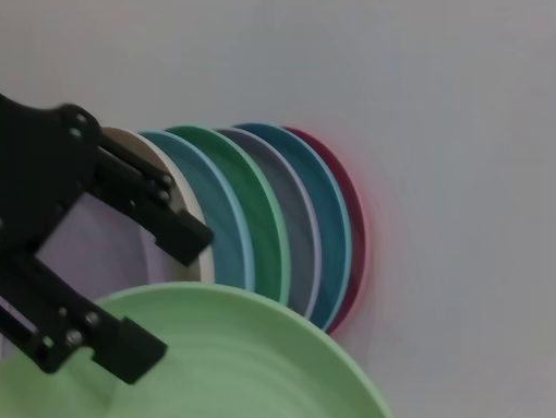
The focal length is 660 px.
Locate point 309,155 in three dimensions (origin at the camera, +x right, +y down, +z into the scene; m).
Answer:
(0.024, -0.041, 0.501)

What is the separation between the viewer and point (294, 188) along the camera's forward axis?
0.47m

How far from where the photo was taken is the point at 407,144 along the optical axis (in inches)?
19.09

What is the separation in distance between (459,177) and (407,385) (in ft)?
0.58

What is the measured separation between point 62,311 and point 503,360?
0.34 meters

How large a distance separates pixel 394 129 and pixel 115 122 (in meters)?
0.36

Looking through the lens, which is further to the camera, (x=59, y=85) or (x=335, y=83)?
(x=59, y=85)

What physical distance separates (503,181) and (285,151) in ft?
0.52

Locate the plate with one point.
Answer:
[228,394]

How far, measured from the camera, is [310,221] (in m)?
0.47

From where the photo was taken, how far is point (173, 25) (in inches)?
24.75

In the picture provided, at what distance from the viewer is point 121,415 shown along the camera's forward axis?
29.3 centimetres

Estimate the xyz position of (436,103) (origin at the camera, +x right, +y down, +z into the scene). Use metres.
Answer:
(0.110, -0.074, 0.463)

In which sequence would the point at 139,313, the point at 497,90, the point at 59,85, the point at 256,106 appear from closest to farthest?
the point at 139,313
the point at 497,90
the point at 256,106
the point at 59,85

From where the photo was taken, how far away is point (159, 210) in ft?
0.96

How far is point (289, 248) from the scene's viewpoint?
17.34 inches

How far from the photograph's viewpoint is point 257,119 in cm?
58.0

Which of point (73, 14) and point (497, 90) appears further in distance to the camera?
point (73, 14)
